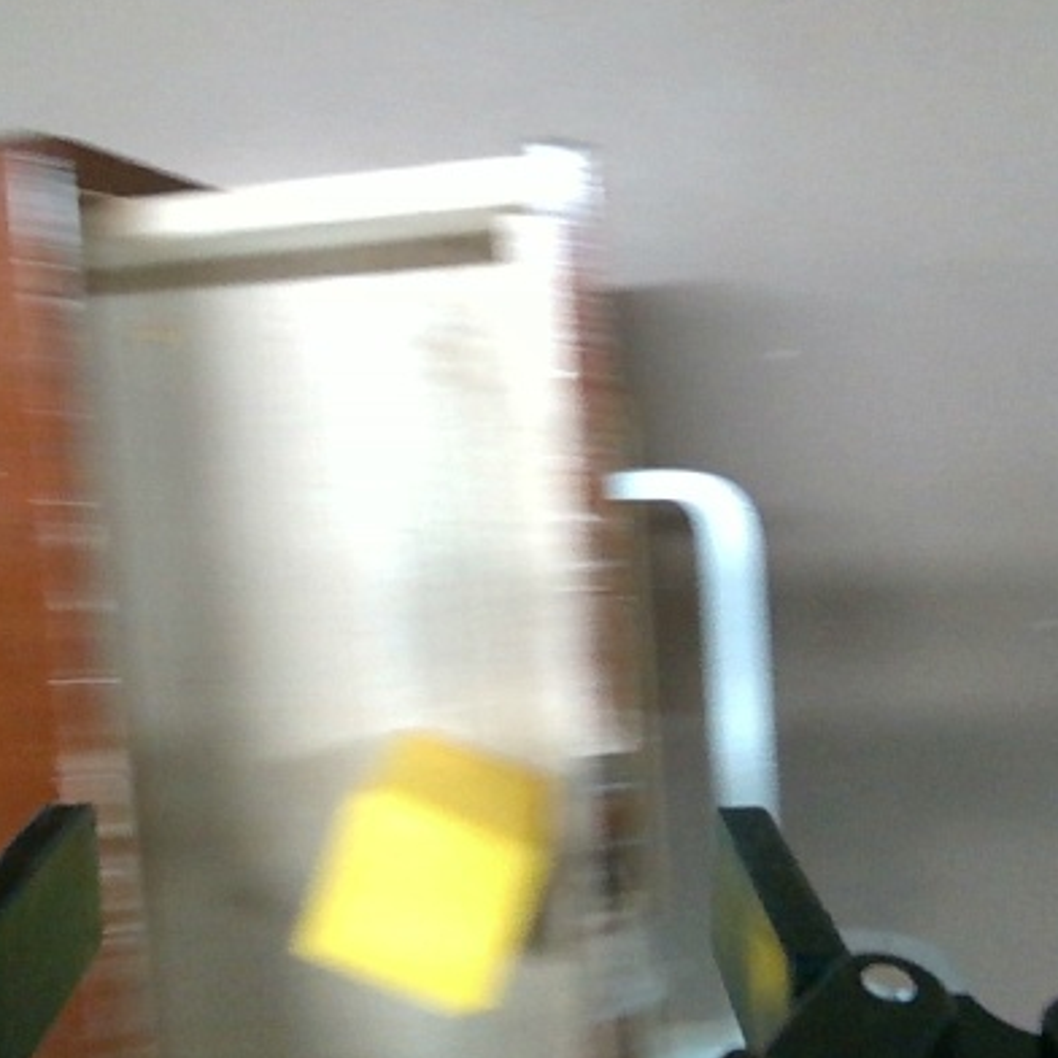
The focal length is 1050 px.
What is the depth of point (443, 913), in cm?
26.1
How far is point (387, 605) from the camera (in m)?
0.29
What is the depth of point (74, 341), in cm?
24.3
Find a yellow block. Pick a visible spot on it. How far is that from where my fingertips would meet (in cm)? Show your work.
Where the fingertips would meet: at (404, 844), depth ~ 16.4 cm
Yellow block: at (435, 870), depth ~ 26.0 cm
Ahead = object depth - fingertip depth = 26.0 - 16.4 = 9.6 cm
Right of the fingertips ~ 0.2 cm
Down from the fingertips ~ 4.3 cm
Total distance = sqrt(ahead**2 + right**2 + down**2) = sqrt(9.6**2 + 0.2**2 + 4.3**2) = 10.5 cm
